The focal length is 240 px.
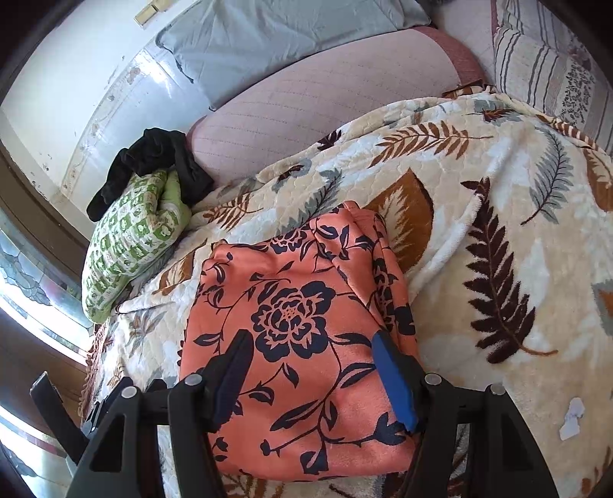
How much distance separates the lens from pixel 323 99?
0.368m

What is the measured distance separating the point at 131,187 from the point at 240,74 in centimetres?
38.7

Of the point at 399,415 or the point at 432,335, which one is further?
the point at 432,335

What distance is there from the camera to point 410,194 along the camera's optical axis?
259mm

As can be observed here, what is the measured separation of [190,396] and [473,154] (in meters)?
0.369

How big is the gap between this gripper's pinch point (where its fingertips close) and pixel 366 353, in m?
0.035

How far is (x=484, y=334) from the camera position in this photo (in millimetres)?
142

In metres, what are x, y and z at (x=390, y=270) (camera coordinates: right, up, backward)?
(0.065, 0.000, -0.183)

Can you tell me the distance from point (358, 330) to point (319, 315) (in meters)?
0.033

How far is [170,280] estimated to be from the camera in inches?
16.35

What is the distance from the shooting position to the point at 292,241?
25.4 cm

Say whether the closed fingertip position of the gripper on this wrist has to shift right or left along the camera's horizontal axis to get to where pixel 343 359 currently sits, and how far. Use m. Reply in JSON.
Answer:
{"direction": "right", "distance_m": 0.019}

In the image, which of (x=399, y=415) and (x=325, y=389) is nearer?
(x=399, y=415)

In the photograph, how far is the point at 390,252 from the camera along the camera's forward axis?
19.4 cm

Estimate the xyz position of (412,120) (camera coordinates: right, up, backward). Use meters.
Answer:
(0.184, 0.271, -0.336)

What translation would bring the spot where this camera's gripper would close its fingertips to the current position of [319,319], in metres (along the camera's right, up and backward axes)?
(0.005, 0.001, -0.036)

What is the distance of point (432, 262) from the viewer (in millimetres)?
188

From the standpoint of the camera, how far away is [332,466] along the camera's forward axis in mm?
93

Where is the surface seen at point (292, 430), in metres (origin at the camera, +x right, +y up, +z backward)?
(-0.011, -0.097, -0.117)

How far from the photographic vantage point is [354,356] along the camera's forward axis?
0.134 metres

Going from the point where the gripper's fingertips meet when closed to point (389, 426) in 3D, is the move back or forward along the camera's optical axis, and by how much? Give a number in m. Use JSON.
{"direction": "back", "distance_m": 0.037}

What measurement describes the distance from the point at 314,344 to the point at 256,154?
1.373 feet

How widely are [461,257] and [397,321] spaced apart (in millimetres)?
97

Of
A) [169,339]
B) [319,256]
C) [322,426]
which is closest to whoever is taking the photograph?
[322,426]

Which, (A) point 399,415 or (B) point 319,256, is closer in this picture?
(A) point 399,415

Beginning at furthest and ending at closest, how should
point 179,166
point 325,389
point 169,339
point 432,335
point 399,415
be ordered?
point 179,166 > point 169,339 > point 432,335 > point 325,389 > point 399,415

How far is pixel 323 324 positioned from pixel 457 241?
5.64 inches
